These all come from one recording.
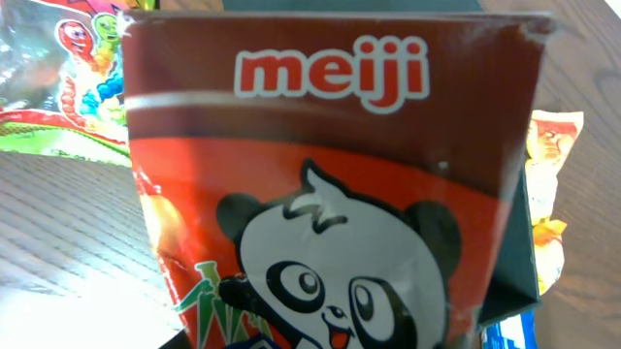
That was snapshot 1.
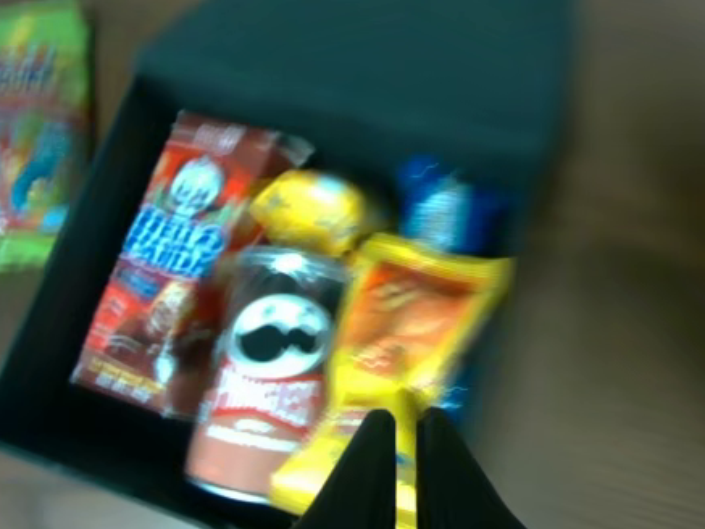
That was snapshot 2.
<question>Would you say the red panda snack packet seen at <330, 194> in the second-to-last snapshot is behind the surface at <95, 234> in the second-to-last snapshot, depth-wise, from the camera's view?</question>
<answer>No.</answer>
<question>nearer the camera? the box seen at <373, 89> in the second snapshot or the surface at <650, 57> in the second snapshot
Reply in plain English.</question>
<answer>The box seen at <373, 89> in the second snapshot is closer to the camera.</answer>
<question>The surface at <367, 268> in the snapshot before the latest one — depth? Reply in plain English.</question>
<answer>6.3cm.</answer>
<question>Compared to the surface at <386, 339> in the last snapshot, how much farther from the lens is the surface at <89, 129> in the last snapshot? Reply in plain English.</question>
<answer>by 13.3cm</answer>
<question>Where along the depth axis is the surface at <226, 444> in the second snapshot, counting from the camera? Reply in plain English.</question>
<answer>Its depth is about 22.2cm.</answer>
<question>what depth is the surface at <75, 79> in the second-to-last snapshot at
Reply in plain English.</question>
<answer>The surface at <75, 79> in the second-to-last snapshot sits about 17.4cm away.</answer>
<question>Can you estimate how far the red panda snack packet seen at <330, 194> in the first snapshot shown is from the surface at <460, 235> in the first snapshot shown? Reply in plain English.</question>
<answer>roughly 2.7cm</answer>
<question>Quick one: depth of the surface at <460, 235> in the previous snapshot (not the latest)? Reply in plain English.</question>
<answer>About 6.2cm from the camera.</answer>
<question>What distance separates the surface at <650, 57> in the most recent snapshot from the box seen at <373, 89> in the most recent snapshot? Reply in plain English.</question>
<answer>About 18.8cm, straight-line.</answer>
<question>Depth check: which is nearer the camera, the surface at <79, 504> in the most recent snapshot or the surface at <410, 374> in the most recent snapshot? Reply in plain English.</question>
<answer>The surface at <410, 374> in the most recent snapshot is closest.</answer>
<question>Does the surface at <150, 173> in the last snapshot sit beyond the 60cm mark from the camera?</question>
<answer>No.</answer>
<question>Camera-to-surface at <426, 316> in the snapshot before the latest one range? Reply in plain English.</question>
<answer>The camera is 6.3cm from the surface at <426, 316> in the snapshot before the latest one.</answer>
